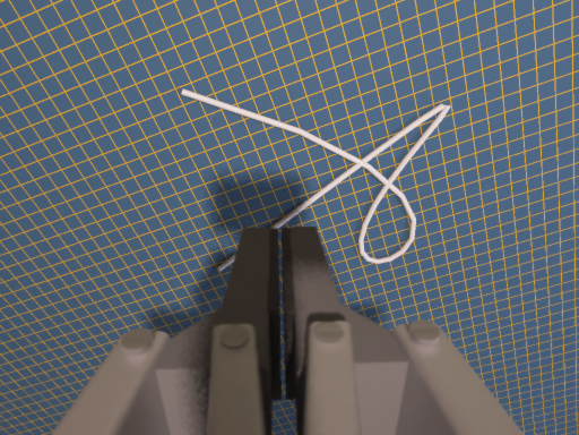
Operator: ok so point <343, 65> and point <437, 235>, which one is further away from the camera in this shot
Robot: Point <437, 235>.
Operator: How much more distant than point <48, 9> is point <498, 202>?
Robot: 5.3 cm.
Operator: How far from the camera would you say point <512, 120> is?
Robot: 21.1 cm.
Operator: How far apart, point to point, are point <437, 235> and point <343, 65>?
Robot: 11.6 cm.
